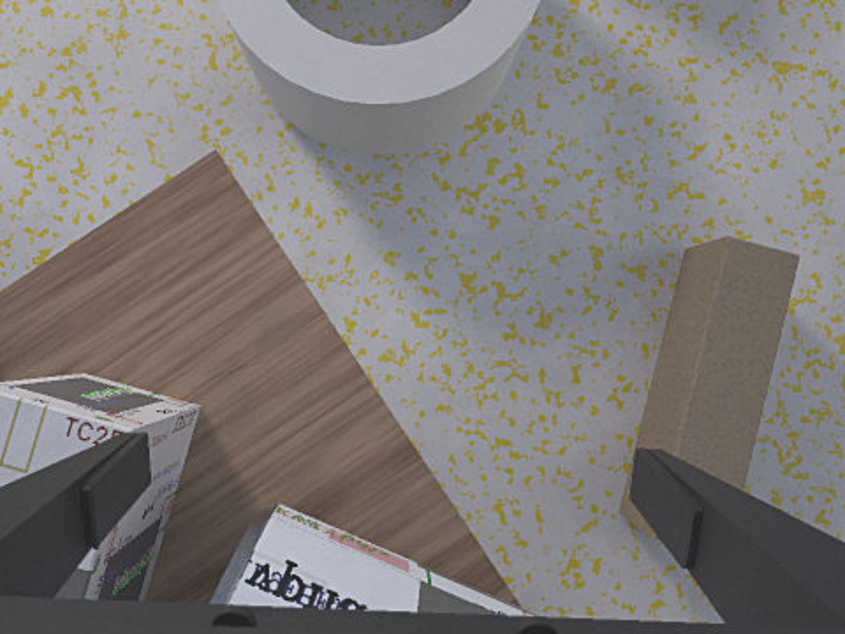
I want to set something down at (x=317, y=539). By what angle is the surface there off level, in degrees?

Approximately 79 degrees.

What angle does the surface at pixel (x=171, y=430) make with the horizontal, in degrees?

Approximately 90 degrees.

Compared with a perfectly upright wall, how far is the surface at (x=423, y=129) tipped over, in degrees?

Approximately 0 degrees.

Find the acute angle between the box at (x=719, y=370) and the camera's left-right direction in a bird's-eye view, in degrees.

Approximately 75 degrees.

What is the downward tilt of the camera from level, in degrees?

Approximately 85 degrees.

